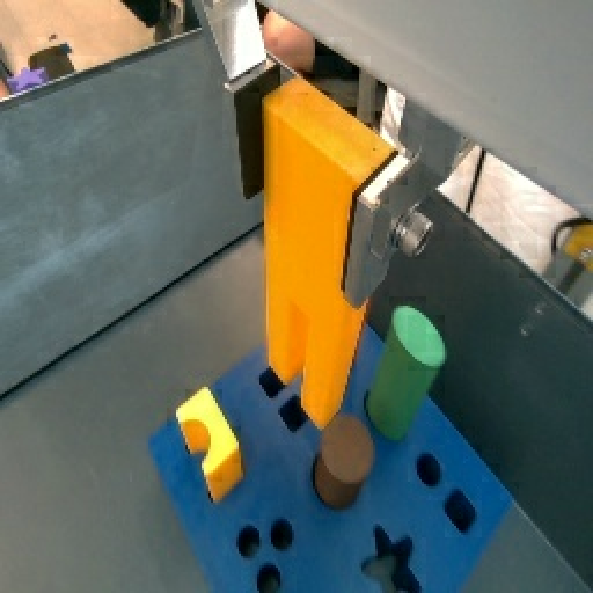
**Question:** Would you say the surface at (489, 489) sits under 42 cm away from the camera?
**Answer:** Yes

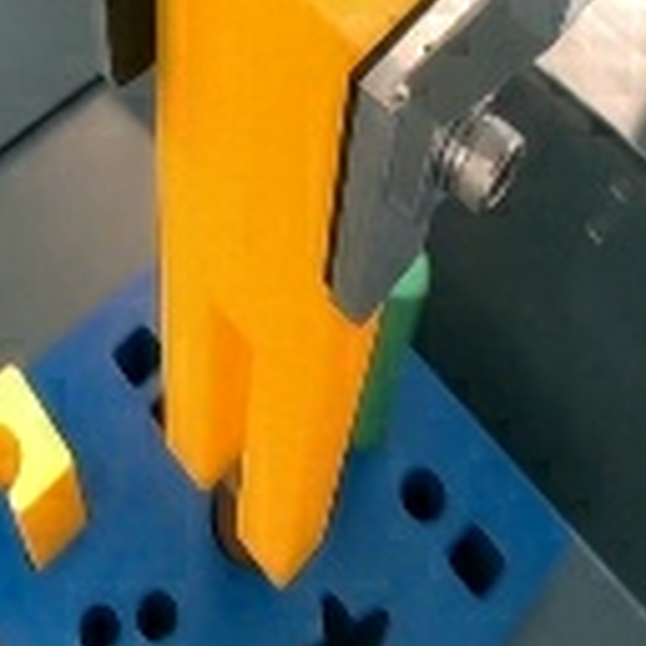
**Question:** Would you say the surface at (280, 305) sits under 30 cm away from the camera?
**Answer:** Yes

